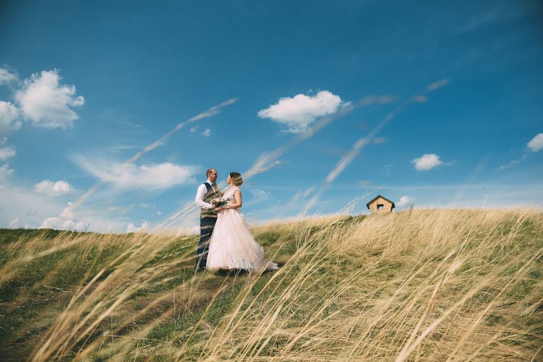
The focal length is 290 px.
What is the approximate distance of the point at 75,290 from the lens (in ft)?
15.7

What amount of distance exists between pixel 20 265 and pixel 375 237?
678 centimetres

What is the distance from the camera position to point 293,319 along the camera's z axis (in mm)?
2854

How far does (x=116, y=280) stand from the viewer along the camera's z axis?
4.90 m

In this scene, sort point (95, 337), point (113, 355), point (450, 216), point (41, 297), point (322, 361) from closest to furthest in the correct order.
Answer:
1. point (322, 361)
2. point (113, 355)
3. point (95, 337)
4. point (41, 297)
5. point (450, 216)

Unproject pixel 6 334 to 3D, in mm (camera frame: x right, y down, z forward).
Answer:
(-2621, 1523, 2873)

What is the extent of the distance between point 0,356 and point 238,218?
4.19m

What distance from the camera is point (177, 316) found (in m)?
3.27

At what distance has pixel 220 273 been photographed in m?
5.78

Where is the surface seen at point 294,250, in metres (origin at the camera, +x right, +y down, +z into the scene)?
(0.53, 1.60, 6.71)

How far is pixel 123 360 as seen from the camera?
2.22 metres

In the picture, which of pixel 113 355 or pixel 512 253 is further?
pixel 512 253

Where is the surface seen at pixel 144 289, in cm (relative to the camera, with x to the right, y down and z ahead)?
(-206, 176, 471)

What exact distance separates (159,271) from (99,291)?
33 centimetres

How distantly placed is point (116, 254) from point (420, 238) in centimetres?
637

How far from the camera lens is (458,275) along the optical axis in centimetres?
382

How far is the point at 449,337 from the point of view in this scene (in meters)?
2.33

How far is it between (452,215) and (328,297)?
6.27 meters

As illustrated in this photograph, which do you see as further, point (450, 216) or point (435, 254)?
point (450, 216)

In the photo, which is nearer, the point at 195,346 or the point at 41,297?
the point at 195,346

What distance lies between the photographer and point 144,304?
12.8ft

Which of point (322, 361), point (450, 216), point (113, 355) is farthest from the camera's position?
point (450, 216)

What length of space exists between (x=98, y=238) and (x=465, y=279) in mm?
8426
